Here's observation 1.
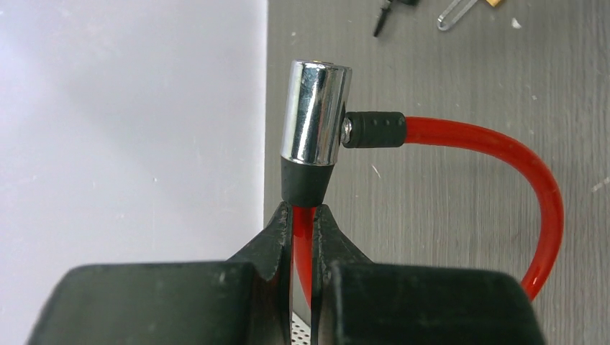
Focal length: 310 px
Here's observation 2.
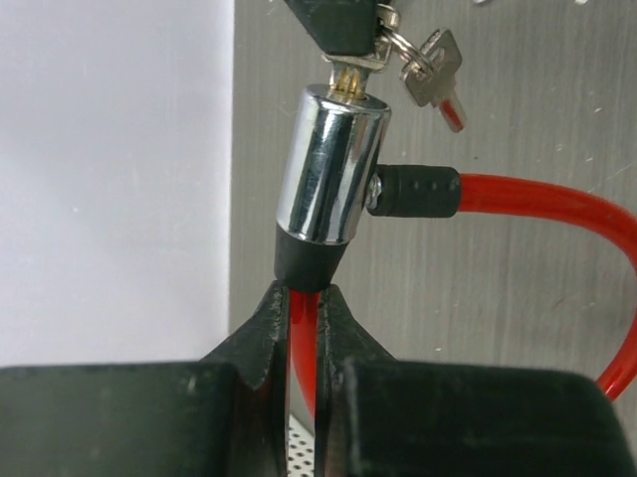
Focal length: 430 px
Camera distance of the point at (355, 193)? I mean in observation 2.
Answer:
I'd say 122 millimetres.
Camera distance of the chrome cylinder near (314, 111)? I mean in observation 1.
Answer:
It's about 120 millimetres away.
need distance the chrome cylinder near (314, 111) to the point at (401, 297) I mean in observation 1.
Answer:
96 millimetres
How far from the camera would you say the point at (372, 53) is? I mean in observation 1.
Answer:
Maybe 476 millimetres.
